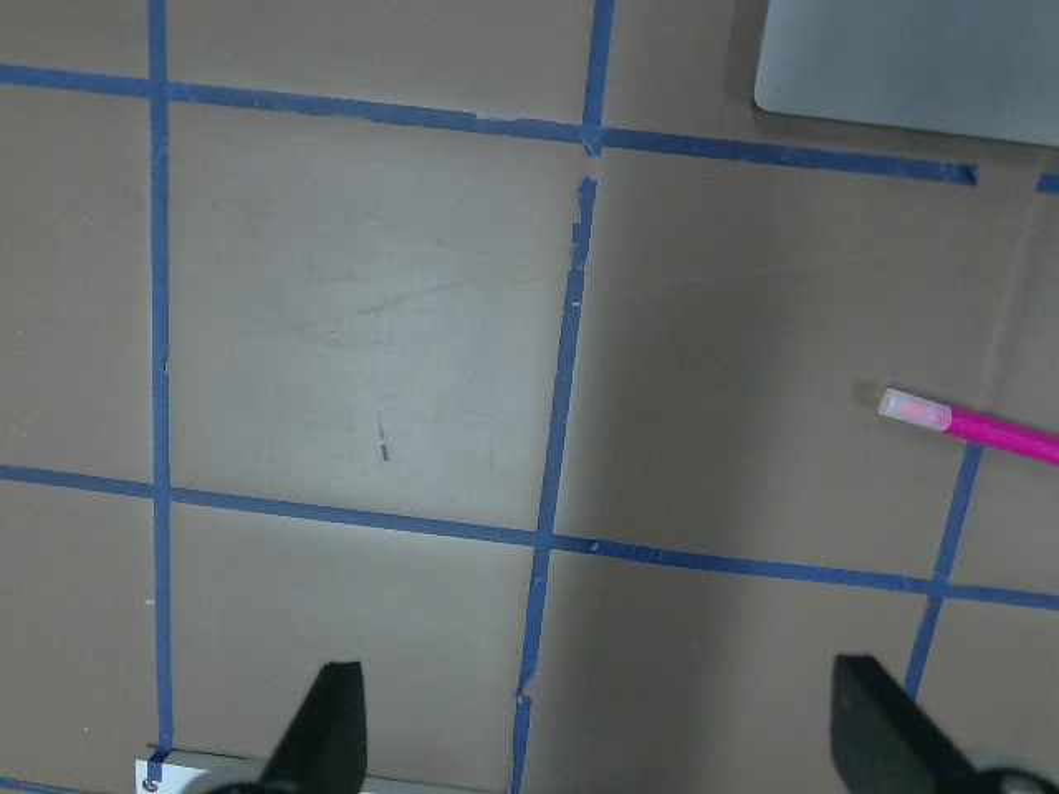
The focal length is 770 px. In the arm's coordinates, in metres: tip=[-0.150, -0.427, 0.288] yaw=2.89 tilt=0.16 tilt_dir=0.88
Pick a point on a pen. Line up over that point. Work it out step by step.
Pen: at (968, 424)
Spot straight below the gripper: (588, 374)
Offset right in the image: about 0.212 m
Offset up in the image: about -0.025 m
Image right, in the arm's axes = (cos(yaw), sin(yaw)) = (cos(2.89), sin(2.89)) = (-0.969, 0.249)
Image up, in the arm's axes = (-sin(yaw), cos(yaw)) = (-0.249, -0.969)
Move = offset right * image right + offset up * image up = 0.212 * (-0.969, 0.249) + (-0.025) * (-0.249, -0.969) = (-0.199, 0.077) m
Target = tip + move = (-0.150, -0.427) + (-0.199, 0.077) = (-0.349, -0.350) m
Distance to move = sqrt((-0.199)^2 + 0.077^2) = 0.213 m
Lined up before the move (within 0.02 m)? 0.213 >= 0.02, so no
